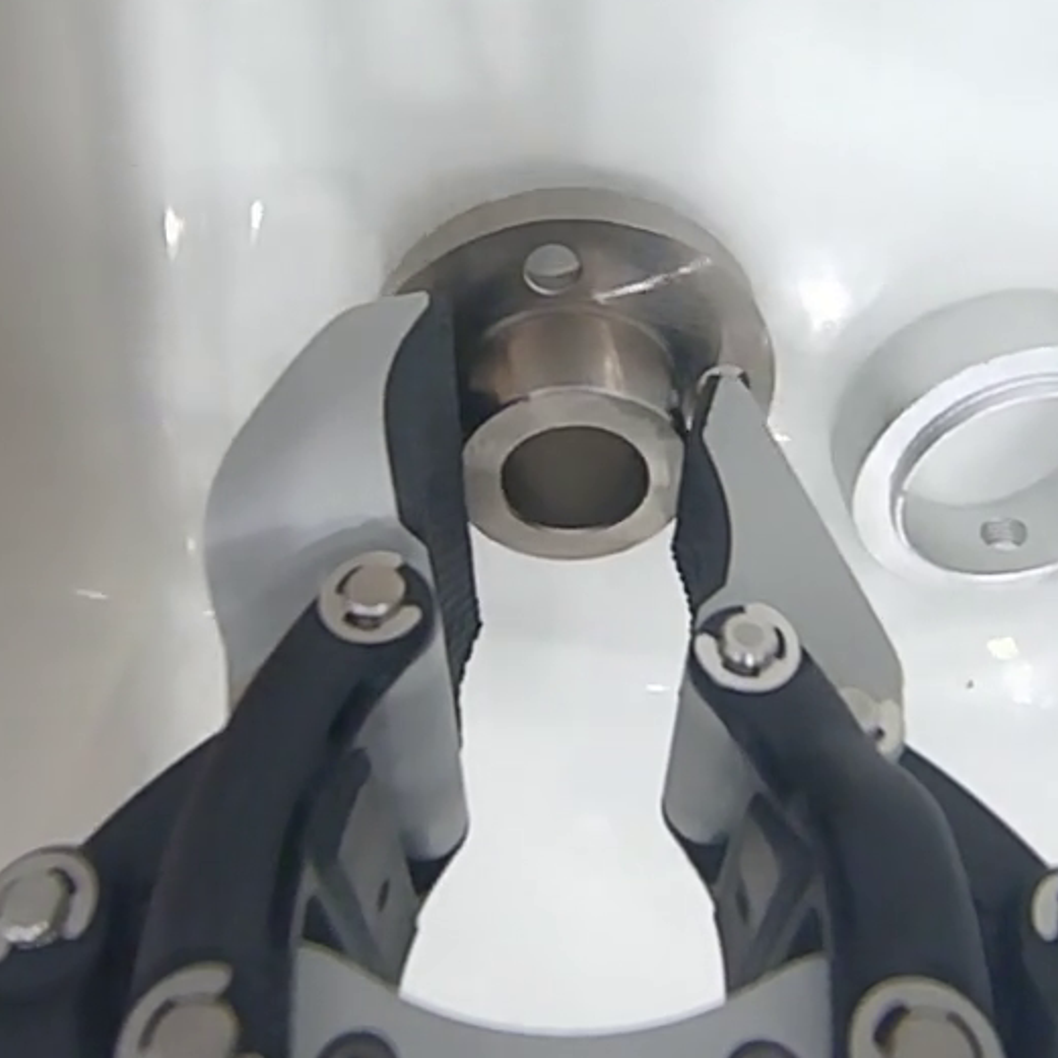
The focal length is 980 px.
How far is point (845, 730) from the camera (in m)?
0.083
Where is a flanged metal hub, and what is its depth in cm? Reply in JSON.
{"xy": [593, 305], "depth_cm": 12.3}
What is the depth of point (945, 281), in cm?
13.6
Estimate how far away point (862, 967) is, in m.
0.065
